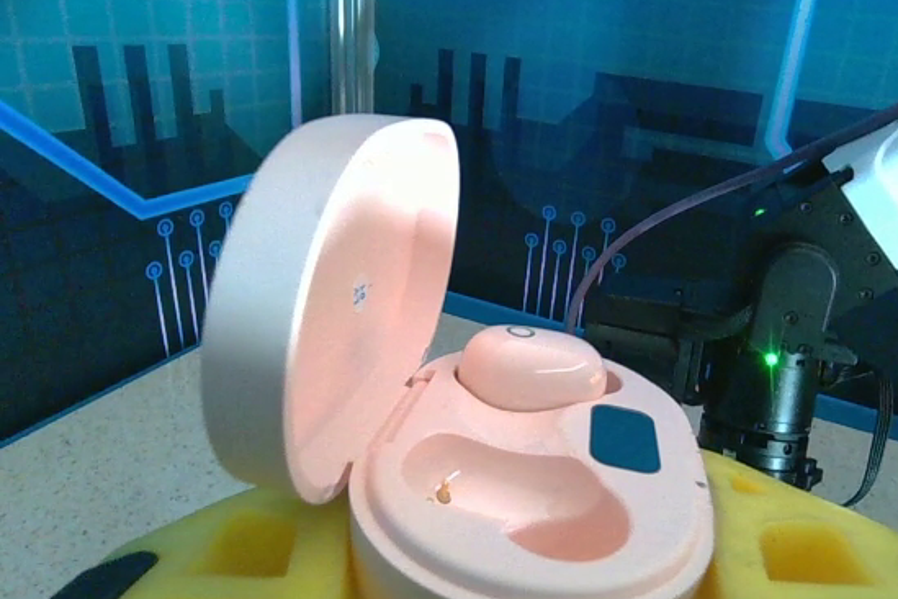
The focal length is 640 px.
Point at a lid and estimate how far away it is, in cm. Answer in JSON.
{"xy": [291, 398], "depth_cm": 6.3}
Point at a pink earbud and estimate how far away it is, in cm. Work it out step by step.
Location: (517, 367)
Endpoints: (458, 369), (604, 369)
Apparent size = 604 - 458 = 146 px
Real size: about 2.1 cm
Depth = focal length * real size / apparent size = 640 * 2.1 / 146 = 9.2 cm
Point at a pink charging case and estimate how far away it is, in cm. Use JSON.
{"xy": [520, 529], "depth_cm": 7.1}
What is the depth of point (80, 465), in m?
0.484
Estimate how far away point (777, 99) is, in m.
0.617
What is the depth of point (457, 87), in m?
0.754
